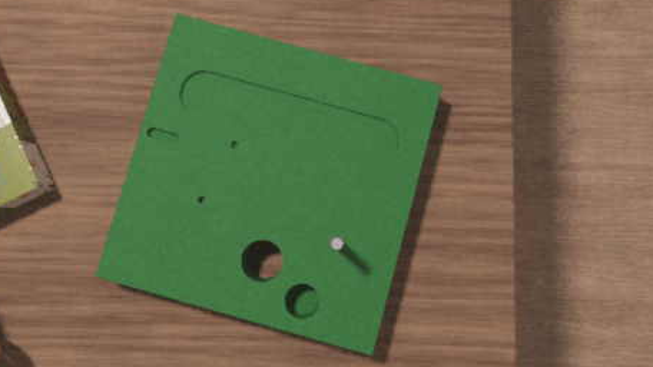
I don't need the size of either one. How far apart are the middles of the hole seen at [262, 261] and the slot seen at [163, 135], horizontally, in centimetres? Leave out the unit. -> 12
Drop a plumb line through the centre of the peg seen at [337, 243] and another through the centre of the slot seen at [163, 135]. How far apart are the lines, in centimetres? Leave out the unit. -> 15
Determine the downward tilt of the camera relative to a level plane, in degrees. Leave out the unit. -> 87
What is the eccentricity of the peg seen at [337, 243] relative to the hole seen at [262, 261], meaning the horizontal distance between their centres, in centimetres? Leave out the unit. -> 6
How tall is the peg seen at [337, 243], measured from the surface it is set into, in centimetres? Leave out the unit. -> 7
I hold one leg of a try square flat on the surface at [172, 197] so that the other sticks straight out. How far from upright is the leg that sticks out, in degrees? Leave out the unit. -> 0
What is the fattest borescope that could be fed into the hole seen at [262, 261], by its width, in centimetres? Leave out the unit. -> 3
